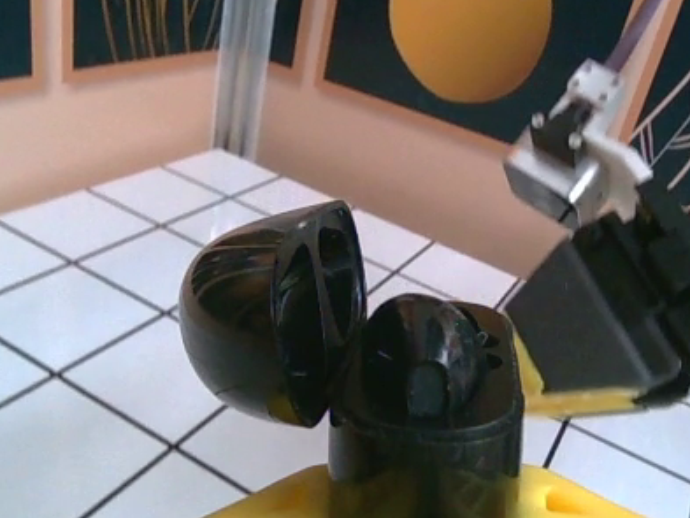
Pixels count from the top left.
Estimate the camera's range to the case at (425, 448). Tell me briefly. The case at (425, 448) appears at a camera distance of 0.064 meters.
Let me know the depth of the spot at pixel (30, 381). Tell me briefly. In camera coordinates, the spot at pixel (30, 381) has a depth of 0.457 meters.
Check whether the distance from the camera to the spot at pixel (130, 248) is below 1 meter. yes
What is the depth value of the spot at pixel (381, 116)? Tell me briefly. The camera sees the spot at pixel (381, 116) at a depth of 0.792 meters.
